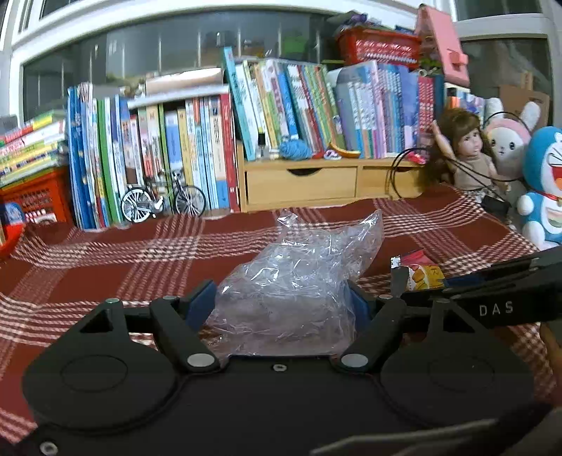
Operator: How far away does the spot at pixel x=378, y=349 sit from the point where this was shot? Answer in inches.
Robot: 2.5
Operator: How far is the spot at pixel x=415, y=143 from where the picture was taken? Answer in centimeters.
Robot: 58.0
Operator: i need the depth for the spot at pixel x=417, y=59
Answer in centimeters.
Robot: 50.0
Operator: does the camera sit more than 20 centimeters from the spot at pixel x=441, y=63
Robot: yes
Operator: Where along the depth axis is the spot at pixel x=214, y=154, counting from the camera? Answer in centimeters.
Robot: 48.6
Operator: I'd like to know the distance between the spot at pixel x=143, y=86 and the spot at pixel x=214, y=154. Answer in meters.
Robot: 0.216
